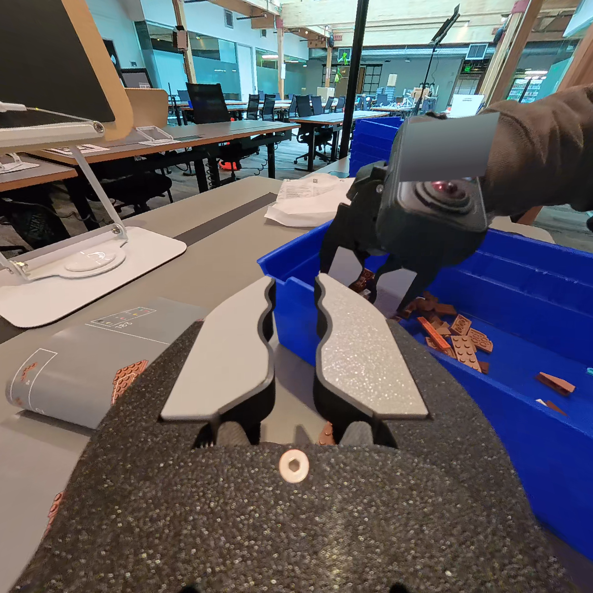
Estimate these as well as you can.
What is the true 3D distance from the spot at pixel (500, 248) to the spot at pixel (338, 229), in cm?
roughly 18.7 centimeters

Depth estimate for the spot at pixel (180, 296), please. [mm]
319 millimeters.

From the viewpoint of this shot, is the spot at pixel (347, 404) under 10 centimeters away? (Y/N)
Y

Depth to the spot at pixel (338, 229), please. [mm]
200 millimeters or so.

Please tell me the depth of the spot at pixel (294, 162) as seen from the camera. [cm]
Maybe 469.4 centimeters.

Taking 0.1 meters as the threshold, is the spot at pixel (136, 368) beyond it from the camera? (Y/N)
Y

